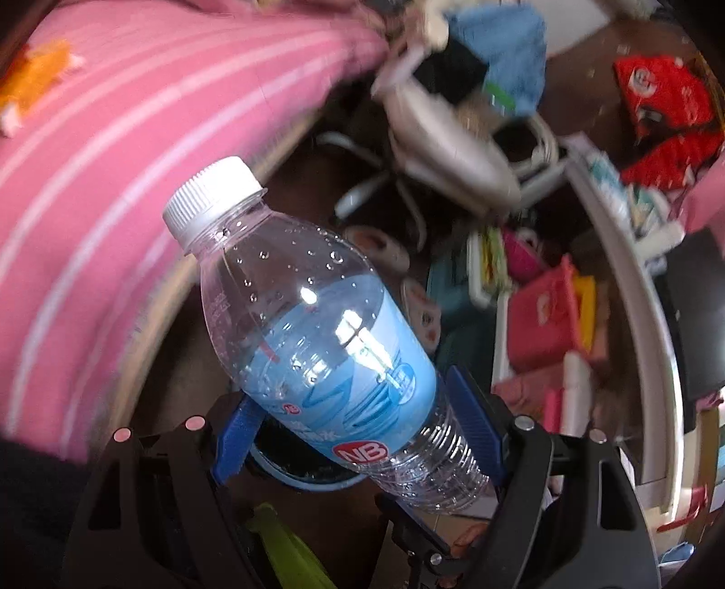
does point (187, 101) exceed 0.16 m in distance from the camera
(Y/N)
Y
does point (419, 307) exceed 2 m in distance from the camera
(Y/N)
N
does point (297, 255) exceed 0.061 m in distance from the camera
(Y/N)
Y
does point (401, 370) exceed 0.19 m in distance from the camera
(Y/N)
N
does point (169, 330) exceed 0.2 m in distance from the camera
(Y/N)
Y
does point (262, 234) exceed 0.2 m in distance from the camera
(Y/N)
N
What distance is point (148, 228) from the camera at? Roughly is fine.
About 0.20 m from the camera.
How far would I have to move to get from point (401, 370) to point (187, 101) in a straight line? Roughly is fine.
Around 0.33 m, point to point.
